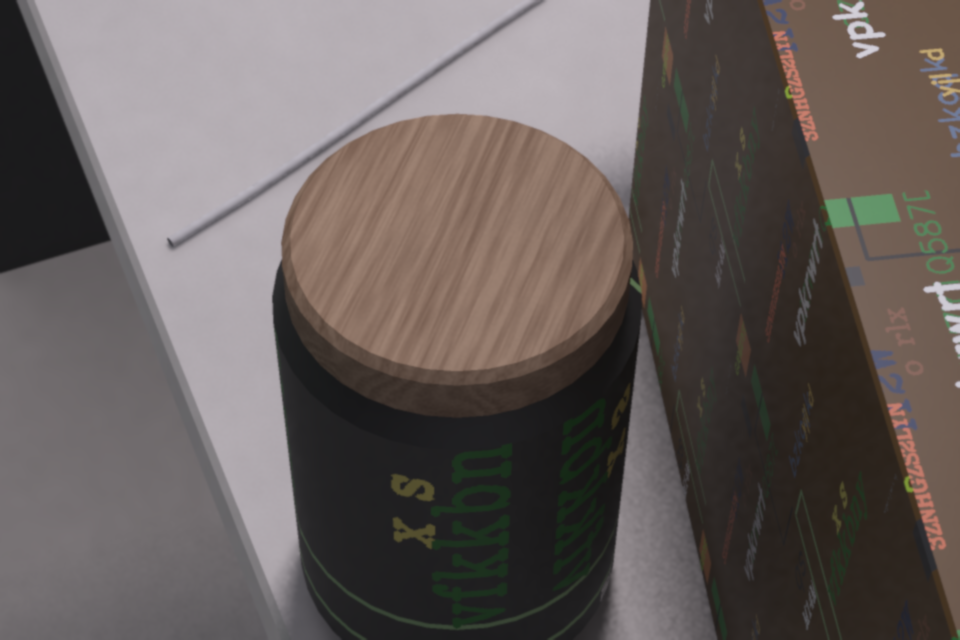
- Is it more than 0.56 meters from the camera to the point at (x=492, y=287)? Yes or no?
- No
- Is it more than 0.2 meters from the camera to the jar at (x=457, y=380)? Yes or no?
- Yes
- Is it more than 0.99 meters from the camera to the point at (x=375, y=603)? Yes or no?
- No
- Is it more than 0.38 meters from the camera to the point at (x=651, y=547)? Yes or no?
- Yes
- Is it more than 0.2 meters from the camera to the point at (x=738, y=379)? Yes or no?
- Yes
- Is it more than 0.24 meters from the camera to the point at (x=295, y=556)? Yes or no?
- Yes
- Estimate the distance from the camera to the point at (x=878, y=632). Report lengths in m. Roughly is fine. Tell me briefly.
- About 0.36 meters.
